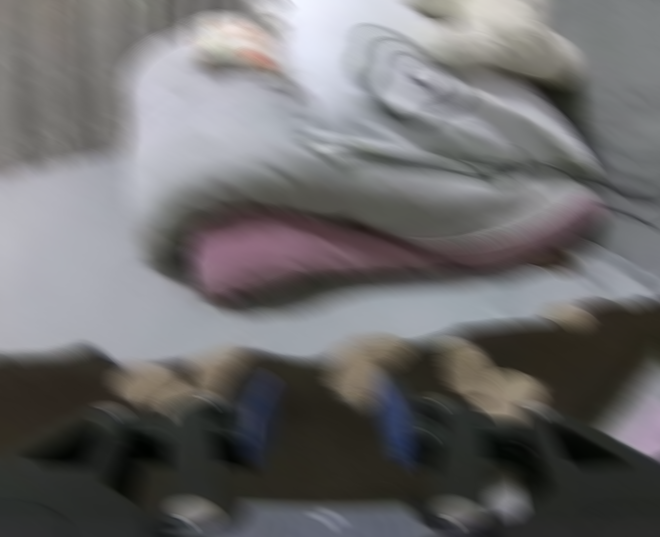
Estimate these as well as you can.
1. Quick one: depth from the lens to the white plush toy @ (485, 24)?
47.3 centimetres
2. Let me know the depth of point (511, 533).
4.9 centimetres
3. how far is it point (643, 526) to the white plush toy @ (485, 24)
56.4 centimetres
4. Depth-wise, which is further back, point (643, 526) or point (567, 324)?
point (567, 324)
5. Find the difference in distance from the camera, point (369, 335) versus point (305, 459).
14.4 centimetres
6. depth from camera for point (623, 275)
45.0 centimetres
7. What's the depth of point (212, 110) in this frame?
47.4 centimetres
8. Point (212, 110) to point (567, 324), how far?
42.3 centimetres
